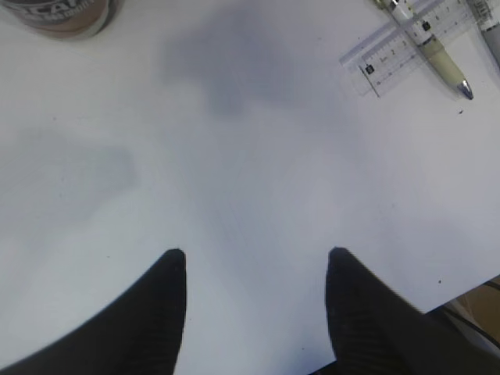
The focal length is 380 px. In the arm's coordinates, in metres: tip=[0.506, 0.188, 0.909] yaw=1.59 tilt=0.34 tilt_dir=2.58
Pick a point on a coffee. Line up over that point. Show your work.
Coffee: at (58, 12)
Spot straight below the gripper: (215, 206)
Gap right in the picture ≈ -0.077 m
Gap up in the picture ≈ 0.101 m
Picture right, in the arm's axes = (cos(yaw), sin(yaw)) = (cos(1.59), sin(1.59)) = (-0.019, 1.000)
Picture up, in the arm's axes = (-sin(yaw), cos(yaw)) = (-1.000, -0.019)
Move = gap right · picture right + gap up · picture up = -0.077 · (-0.019, 1.000) + 0.101 · (-1.000, -0.019) = (-0.100, -0.079) m
New position = tip + move = (0.506, 0.188) + (-0.100, -0.079) = (0.406, 0.109) m
Length of the move = √((-0.100)² + (-0.079)²) = 0.127 m
Lined up before moving (within 0.02 m)? 0.127 ≥ 0.02, so no
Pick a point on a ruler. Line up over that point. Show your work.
Ruler: at (406, 47)
Spot straight below the gripper: (215, 206)
Gap right in the picture ≈ 0.133 m
Gap up in the picture ≈ 0.108 m
Picture right, in the arm's axes = (cos(yaw), sin(yaw)) = (cos(1.59), sin(1.59)) = (-0.019, 1.000)
Picture up, in the arm's axes = (-sin(yaw), cos(yaw)) = (-1.000, -0.019)
Move = gap right · picture right + gap up · picture up = 0.133 · (-0.019, 1.000) + 0.108 · (-1.000, -0.019) = (-0.111, 0.131) m
New position = tip + move = (0.506, 0.188) + (-0.111, 0.131) = (0.395, 0.319) m
Length of the move = √((-0.111)² + 0.131²) = 0.172 m
Lined up before moving (within 0.02 m)? 0.172 ≥ 0.02, so no
